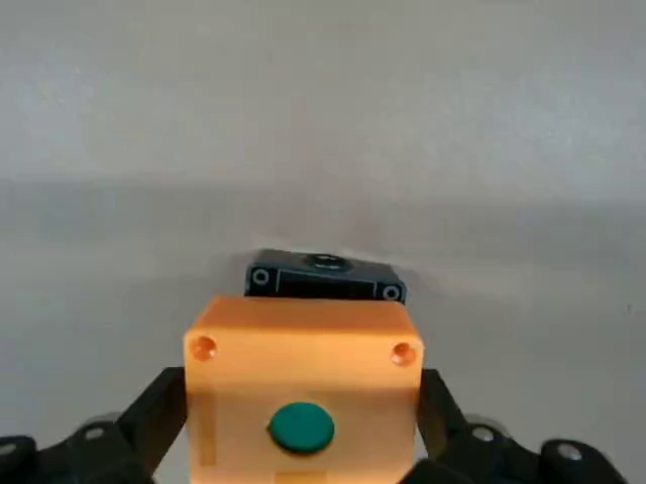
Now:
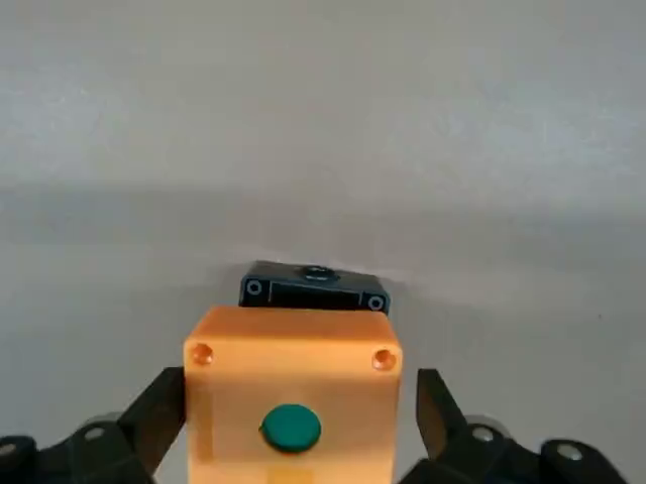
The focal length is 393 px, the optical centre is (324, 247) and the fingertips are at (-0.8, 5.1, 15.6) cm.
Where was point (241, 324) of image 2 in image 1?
[247, 315]
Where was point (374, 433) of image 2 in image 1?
[391, 435]
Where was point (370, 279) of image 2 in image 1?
[385, 268]
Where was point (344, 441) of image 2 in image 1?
[359, 442]
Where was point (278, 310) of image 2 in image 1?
[286, 300]
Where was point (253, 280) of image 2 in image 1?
[260, 269]
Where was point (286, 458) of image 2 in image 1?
[295, 460]
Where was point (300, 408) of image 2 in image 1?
[311, 406]
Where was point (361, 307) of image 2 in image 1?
[376, 296]
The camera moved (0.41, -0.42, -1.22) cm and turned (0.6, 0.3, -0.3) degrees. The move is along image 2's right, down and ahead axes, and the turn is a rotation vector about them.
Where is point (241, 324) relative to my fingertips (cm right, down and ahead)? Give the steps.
Same point in image 1: (247, 315)
Lens distortion: small
Without the rotation = (247, 315) rotated by (-0.6, -0.3, 0.3) degrees = (244, 319)
Shift in y = 319 − 324 = -5 px, too small to triangulate
Depth by eye ≈ 14.6 cm
Right of the camera = (x − centre x) × depth ÷ focal length = (241 − 324) × 14.6 ÷ 393 = -3.1 cm
Down from the camera = (y − centre y) × depth ÷ focal length = (324 − 247) × 14.6 ÷ 393 = 2.9 cm
Offset = (right, down, depth) − fingertips = (-3.1, 2.9, 14.6) − (-0.8, 5.1, 15.6) = (-2.3, -2.2, -1.0) cm
Would the fingertips close on that exact spot? no
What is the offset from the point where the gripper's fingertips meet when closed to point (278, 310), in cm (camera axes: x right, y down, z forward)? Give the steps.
Same point in image 1: (286, 300)
Lens distortion: small
Without the rotation = (286, 300) rotated by (-0.6, -0.3, 0.3) degrees = (284, 304)
Shift in x = 284 − 278 = 6 px, too small to triangulate
Depth by eye ≈ 16.4 cm
Right of the camera = (x − centre x) × depth ÷ focal length = (278 − 324) × 16.4 ÷ 393 = -1.9 cm
Down from the camera = (y − centre y) × depth ÷ focal length = (310 − 247) × 16.4 ÷ 393 = 2.6 cm
Offset = (right, down, depth) − fingertips = (-1.9, 2.6, 16.4) − (-0.8, 5.1, 15.6) = (-1.1, -2.5, 0.8) cm
Would the fingertips close on that exact spot? no
